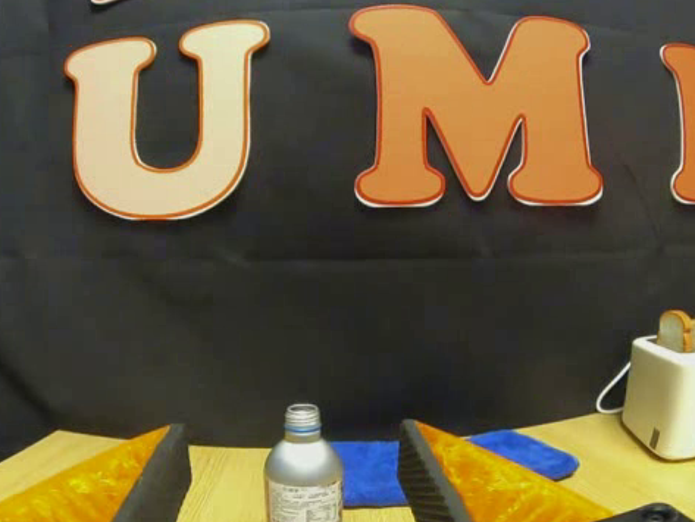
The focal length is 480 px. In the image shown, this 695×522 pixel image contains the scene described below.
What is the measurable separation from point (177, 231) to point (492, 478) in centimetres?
55.6

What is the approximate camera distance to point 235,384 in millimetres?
612

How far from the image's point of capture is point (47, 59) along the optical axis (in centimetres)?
55.0

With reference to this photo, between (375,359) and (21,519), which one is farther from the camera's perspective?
(375,359)

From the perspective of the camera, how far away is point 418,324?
0.630 m

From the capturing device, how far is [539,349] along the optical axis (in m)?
0.646

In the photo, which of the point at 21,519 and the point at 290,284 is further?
the point at 290,284

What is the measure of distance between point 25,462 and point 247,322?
403 millimetres

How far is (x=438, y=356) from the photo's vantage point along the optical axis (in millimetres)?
637

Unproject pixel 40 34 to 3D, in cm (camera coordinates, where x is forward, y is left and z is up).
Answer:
(54.5, 47.6, 40.8)

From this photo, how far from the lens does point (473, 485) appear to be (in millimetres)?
110

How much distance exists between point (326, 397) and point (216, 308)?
0.206 m

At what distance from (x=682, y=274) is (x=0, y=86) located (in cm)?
117.5

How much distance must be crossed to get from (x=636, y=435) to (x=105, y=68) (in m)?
0.979

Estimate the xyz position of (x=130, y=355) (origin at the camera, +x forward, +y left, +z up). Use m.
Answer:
(0.593, 0.298, -0.154)

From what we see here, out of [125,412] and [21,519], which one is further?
[125,412]

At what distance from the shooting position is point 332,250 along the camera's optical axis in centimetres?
61.1

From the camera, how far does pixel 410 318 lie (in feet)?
2.063

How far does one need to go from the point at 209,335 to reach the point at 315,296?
0.155 metres

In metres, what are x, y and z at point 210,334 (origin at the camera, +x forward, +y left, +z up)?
(0.603, 0.180, -0.114)

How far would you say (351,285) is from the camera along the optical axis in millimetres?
617
